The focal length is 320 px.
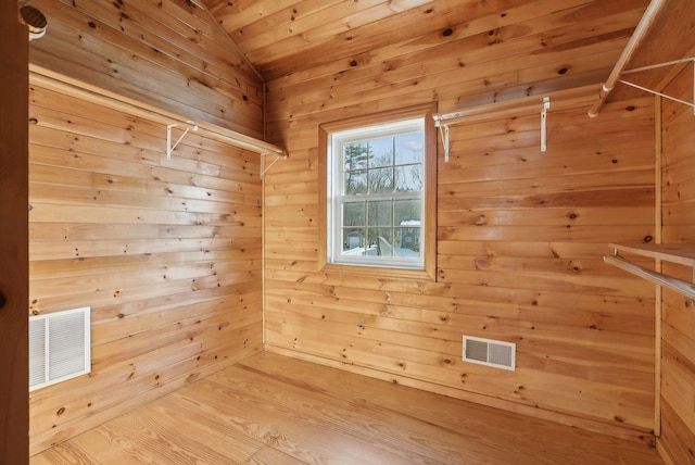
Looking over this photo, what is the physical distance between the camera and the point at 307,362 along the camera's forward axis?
286 cm

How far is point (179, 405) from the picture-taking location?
214cm

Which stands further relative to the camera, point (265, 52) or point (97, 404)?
point (265, 52)

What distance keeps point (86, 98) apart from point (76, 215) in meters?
0.65

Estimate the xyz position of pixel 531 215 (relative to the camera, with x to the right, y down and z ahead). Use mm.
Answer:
(1194, -109, 2051)

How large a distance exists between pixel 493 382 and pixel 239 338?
210 cm

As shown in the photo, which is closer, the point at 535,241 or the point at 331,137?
the point at 535,241

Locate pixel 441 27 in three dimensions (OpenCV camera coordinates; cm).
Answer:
(68, -148, 229)

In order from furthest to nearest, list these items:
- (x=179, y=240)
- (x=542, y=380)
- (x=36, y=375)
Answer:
(x=179, y=240) → (x=542, y=380) → (x=36, y=375)

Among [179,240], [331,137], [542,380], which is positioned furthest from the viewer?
[331,137]

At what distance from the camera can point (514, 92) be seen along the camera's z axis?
209 centimetres

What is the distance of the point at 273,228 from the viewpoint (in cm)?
306

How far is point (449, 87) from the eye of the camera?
229 cm

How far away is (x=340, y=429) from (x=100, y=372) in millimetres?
1509

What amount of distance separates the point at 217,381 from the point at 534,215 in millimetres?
2608

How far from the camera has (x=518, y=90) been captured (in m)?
2.08

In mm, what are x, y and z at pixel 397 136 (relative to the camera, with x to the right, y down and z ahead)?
(418, -796, 2617)

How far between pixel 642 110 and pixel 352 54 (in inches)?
79.2

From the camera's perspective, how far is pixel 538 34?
2.02 metres

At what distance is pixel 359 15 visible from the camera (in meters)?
2.35

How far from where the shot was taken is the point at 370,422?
1.99 m

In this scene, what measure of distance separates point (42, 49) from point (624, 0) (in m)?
3.22

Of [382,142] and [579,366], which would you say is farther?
[382,142]
